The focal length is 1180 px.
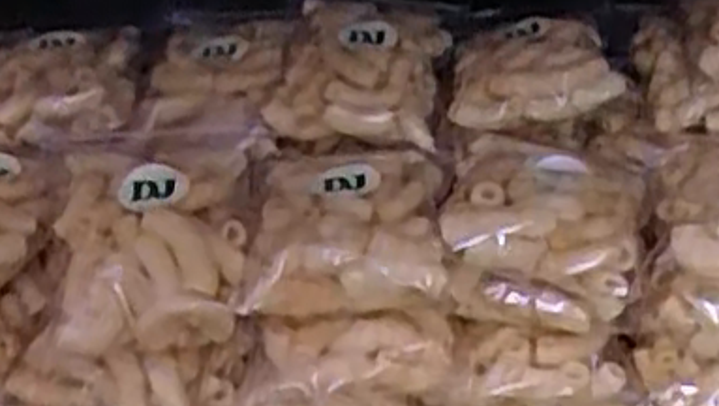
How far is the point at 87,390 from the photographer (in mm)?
501

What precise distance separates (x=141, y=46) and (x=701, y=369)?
0.351 m

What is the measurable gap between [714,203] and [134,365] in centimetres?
24.3

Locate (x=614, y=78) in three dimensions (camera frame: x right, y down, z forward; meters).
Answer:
(0.119, -0.058, 0.542)

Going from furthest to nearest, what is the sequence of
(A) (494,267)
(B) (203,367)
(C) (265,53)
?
(C) (265,53)
(B) (203,367)
(A) (494,267)

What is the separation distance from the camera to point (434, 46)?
1.986 feet

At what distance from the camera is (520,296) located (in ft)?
1.594

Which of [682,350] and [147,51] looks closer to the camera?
[682,350]

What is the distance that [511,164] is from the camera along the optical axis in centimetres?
52.0

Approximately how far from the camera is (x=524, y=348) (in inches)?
19.59

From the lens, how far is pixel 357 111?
55.8 cm

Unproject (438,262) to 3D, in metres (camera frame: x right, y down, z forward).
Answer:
(0.031, 0.023, 0.459)

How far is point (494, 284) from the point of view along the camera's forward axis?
482 mm

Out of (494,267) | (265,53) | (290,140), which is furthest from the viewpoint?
(265,53)

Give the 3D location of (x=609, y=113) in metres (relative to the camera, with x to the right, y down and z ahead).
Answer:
(0.133, -0.047, 0.619)

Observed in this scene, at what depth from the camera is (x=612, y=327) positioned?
49.1 centimetres

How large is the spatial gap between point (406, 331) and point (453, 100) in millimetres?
130

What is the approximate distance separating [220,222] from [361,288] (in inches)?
3.12

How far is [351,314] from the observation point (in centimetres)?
47.6

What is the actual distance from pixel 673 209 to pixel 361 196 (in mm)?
130

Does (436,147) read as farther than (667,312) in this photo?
Yes

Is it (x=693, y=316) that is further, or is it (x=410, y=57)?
(x=410, y=57)

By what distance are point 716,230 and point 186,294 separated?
208 millimetres
